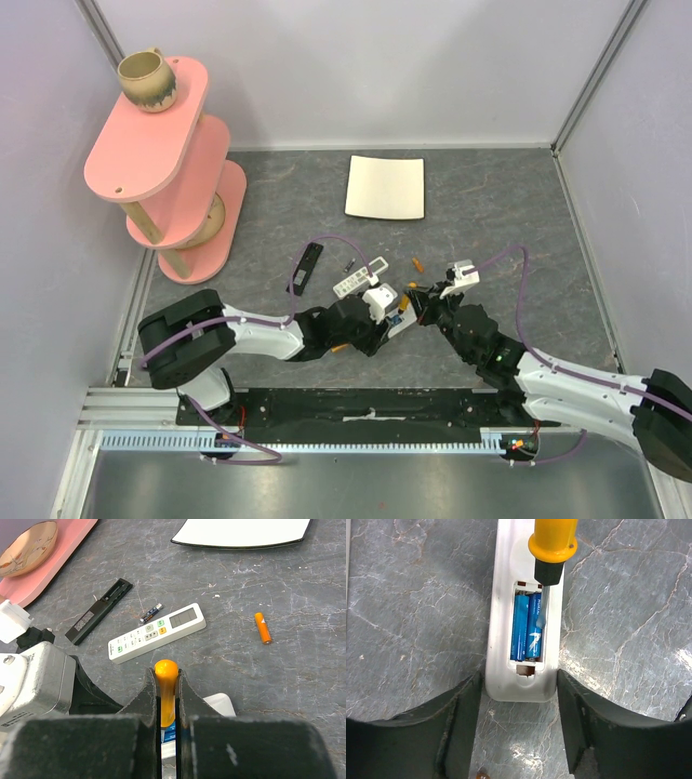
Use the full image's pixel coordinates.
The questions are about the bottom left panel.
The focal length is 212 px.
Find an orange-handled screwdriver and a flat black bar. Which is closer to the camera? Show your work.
Orange-handled screwdriver: pixel (166, 670), depth ≈ 12.9 cm
Flat black bar: pixel (100, 611), depth ≈ 37.5 cm
Compare the depths: 12.9 < 37.5
Answer: orange-handled screwdriver
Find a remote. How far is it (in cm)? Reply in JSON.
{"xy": [222, 703], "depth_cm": 22.4}
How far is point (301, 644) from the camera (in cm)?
24.1
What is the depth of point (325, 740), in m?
0.033
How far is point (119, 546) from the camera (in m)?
0.479
